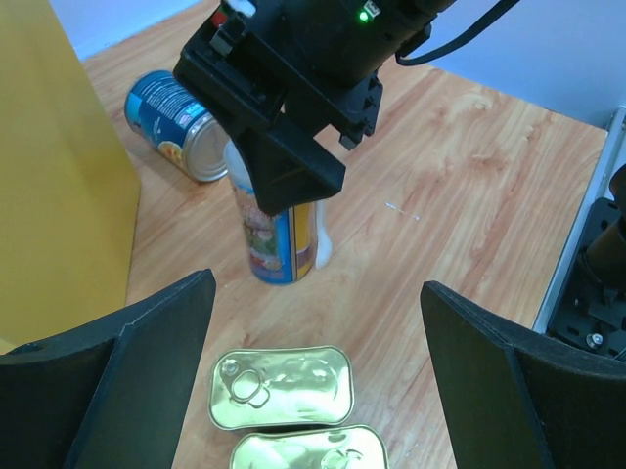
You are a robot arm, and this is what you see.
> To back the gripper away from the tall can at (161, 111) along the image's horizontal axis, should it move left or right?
Right
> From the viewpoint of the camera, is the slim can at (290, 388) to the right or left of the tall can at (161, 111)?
Right
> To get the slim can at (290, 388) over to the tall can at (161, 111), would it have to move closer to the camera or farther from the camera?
Farther
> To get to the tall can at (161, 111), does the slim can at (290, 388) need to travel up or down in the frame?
Up
